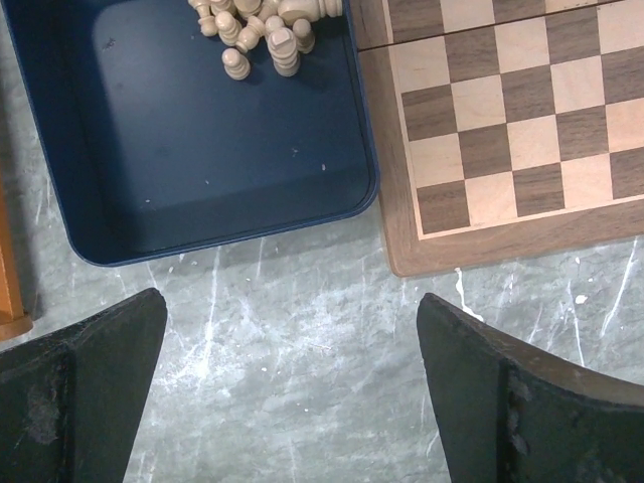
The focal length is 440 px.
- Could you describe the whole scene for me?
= A dark blue tray with some pale wooden chess pieces in it sits next to a wooden checkered board on a grey, streaky surface. Two dark gripper fingers reach in from the bottom corners, and part of an orange-brown object shows at the left edge.
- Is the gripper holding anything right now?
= No, nothing
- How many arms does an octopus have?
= An octopus has eight arms.
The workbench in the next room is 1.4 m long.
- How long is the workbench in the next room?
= The workbench in the next room is 1.4 m long.
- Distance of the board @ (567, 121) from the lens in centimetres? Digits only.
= 27.3
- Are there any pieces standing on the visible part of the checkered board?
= No, the visible part of the board is empty.
